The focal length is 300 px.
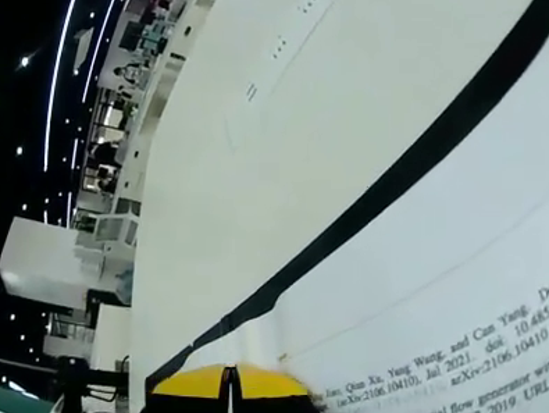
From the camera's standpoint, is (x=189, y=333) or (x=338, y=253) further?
(x=189, y=333)

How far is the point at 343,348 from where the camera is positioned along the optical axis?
0.077 metres

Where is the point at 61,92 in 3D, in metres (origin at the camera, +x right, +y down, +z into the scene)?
(-3.818, -2.311, 4.146)

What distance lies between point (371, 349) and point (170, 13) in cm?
414.1

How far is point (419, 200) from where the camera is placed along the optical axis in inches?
2.88

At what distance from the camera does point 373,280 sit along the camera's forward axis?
7.8 cm

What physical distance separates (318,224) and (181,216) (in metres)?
0.228

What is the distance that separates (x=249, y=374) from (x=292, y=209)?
77mm

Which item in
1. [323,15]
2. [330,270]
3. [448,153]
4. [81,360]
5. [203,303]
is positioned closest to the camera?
[448,153]

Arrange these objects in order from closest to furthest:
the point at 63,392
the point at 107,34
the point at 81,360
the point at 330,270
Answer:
the point at 330,270
the point at 63,392
the point at 81,360
the point at 107,34

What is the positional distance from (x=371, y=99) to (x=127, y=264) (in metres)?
3.857

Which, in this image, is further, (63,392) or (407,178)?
(63,392)

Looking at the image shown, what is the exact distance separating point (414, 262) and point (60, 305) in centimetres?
511.9

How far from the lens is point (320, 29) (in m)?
0.156

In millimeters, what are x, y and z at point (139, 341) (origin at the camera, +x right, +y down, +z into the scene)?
(-199, 202, 374)

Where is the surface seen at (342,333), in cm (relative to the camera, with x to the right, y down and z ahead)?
(2.1, 3.6, 8.0)

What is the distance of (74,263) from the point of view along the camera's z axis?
342.3cm

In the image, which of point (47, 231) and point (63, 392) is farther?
point (47, 231)

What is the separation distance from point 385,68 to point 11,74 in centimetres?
463.0

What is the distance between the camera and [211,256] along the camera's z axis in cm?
20.9

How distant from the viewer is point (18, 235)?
10.686 ft

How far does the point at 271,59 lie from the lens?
206 millimetres

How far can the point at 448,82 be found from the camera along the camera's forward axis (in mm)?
79
